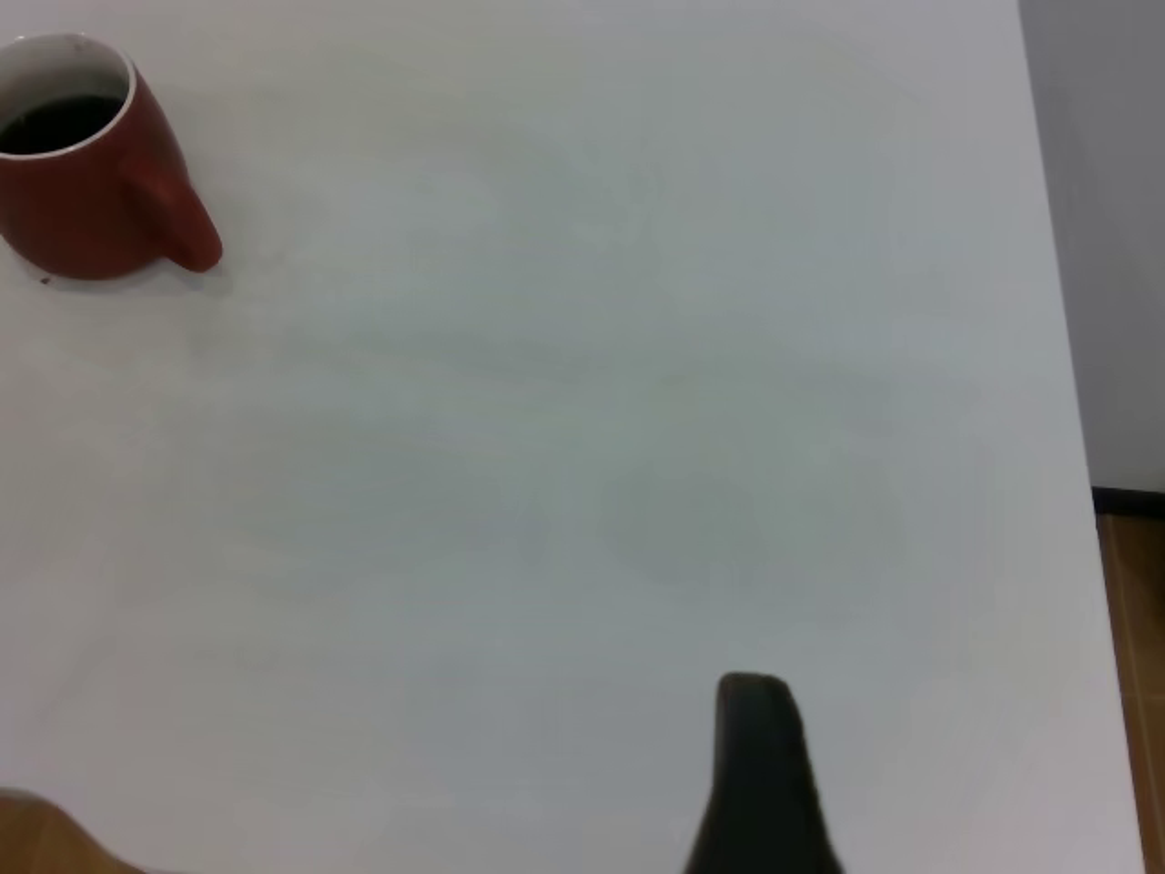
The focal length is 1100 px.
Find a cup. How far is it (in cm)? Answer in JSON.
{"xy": [82, 184], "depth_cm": 50.9}
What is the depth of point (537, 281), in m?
0.58
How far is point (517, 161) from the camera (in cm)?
61.8
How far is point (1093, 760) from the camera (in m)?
0.49
